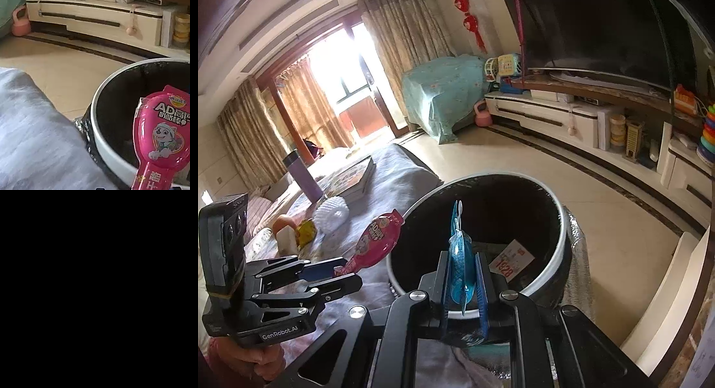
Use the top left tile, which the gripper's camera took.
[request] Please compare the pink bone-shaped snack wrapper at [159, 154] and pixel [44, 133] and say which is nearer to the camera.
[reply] The pink bone-shaped snack wrapper at [159, 154] sits closer.
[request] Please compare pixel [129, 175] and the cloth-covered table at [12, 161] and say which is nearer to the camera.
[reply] Pixel [129, 175] sits closer.
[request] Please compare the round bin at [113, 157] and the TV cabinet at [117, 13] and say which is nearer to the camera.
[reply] The round bin sits closer.
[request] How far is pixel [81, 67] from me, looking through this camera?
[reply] Maybe 120.7 cm.
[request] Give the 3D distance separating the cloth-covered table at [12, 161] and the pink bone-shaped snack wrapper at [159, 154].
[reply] 14.1 cm or so.
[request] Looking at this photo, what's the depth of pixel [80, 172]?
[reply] 17.9 cm or so.
